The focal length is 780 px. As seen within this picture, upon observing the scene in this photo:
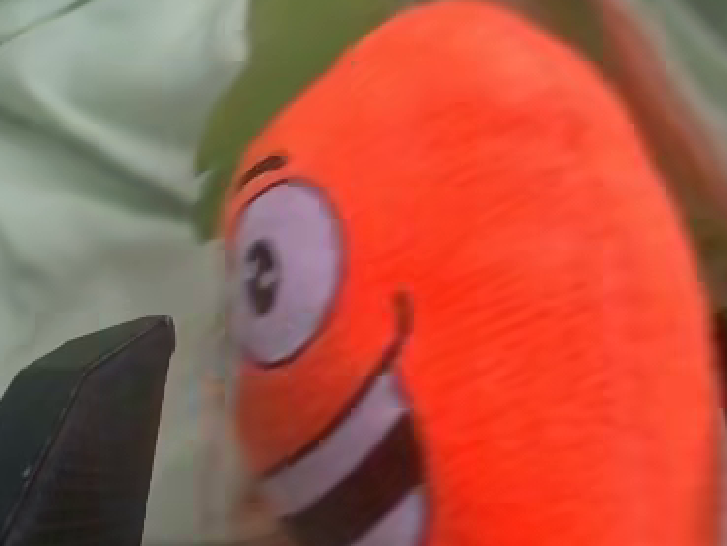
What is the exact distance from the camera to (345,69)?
0.100m

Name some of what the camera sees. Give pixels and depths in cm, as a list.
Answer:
- orange plush carrot (487,383): 7.5 cm

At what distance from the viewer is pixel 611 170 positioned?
79 millimetres

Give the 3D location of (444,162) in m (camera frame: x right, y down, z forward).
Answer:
(0.009, -0.012, 0.083)

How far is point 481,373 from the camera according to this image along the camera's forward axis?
0.075m

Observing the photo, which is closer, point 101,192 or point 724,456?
point 724,456

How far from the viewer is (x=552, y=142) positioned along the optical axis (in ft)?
0.260

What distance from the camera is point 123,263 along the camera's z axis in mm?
159

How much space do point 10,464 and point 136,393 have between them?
2.3cm

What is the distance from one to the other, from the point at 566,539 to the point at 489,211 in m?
0.032

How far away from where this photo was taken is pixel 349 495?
0.081m

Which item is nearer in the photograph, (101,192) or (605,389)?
(605,389)

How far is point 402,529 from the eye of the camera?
0.077 m

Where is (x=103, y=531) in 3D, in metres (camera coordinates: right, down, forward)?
(-0.025, 0.025, 0.074)

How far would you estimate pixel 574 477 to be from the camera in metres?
0.070
